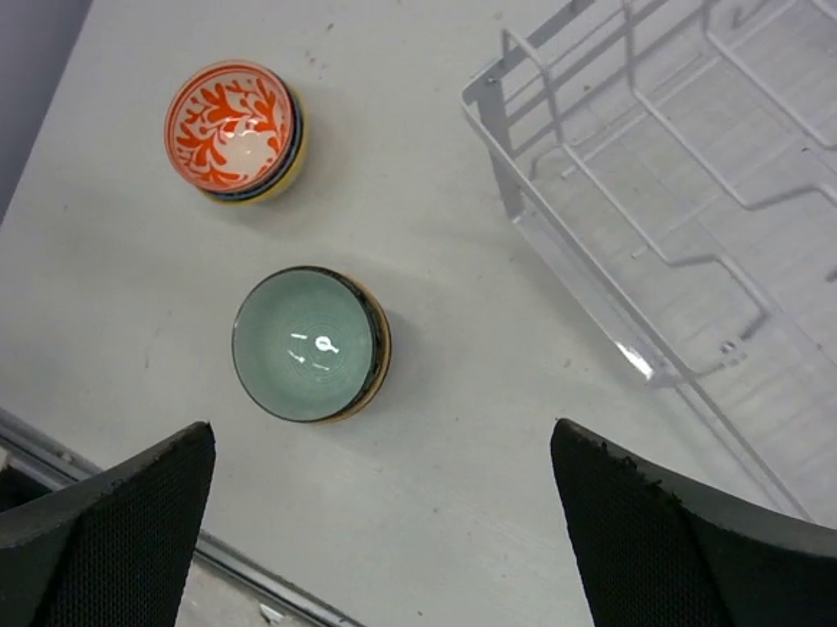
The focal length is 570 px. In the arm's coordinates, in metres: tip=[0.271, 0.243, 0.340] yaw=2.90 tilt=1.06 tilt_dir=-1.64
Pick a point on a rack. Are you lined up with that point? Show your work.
Rack: at (665, 189)
Spot straight below the gripper: (507, 436)
Gap right in the image ≈ 0.132 m
Gap up in the image ≈ 0.193 m
Image right, in the arm's axes = (cos(yaw), sin(yaw)) = (cos(2.90), sin(2.90)) = (-0.971, 0.239)
Image up, in the arm's axes = (-sin(yaw), cos(yaw)) = (-0.239, -0.971)
Move = gap right × image right + gap up × image up = 0.132 × (-0.971, 0.239) + 0.193 × (-0.239, -0.971) = (-0.174, -0.156) m
New position = tip + move = (0.271, 0.243) + (-0.174, -0.156) = (0.097, 0.087) m
Length of the move = √((-0.174)² + (-0.156)²) = 0.234 m
Lined up (within 0.02 m)? 0.234 ≥ 0.02, so no
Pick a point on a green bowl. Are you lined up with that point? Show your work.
Green bowl: at (308, 344)
Spot straight below the gripper: (507, 436)
Gap right in the image ≈ -0.138 m
Gap up in the image ≈ 0.069 m
Image right, in the arm's axes = (cos(yaw), sin(yaw)) = (cos(2.90), sin(2.90)) = (-0.971, 0.239)
Image up, in the arm's axes = (-sin(yaw), cos(yaw)) = (-0.239, -0.971)
Move = gap right × image right + gap up × image up = -0.138 × (-0.971, 0.239) + 0.069 × (-0.239, -0.971) = (0.118, -0.100) m
New position = tip + move = (0.271, 0.243) + (0.118, -0.100) = (0.389, 0.143) m
Length of the move = √(0.118² + (-0.100)²) = 0.155 m
Lined up (within 0.02 m)? 0.155 ≥ 0.02, so no
